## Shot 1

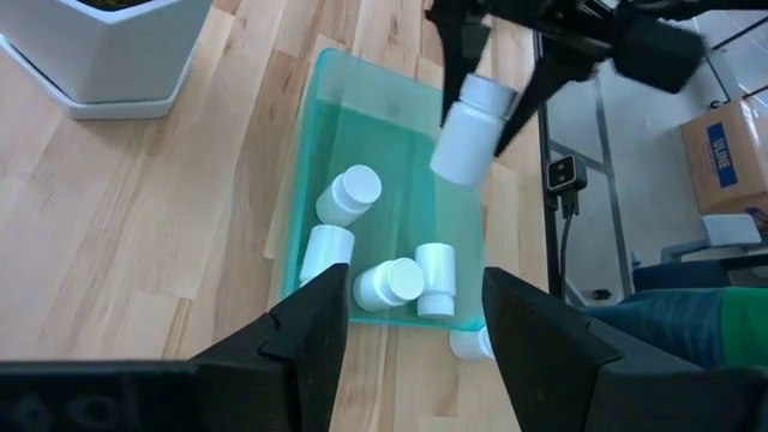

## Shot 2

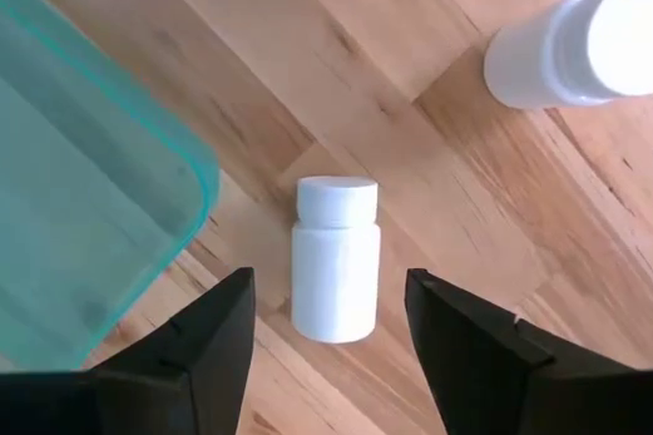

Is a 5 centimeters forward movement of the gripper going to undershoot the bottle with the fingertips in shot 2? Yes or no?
Yes.
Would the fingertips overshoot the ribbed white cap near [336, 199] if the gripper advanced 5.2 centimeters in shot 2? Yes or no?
No.
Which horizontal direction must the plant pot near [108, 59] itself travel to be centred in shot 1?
Right.
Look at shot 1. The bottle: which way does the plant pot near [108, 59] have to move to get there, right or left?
Right.
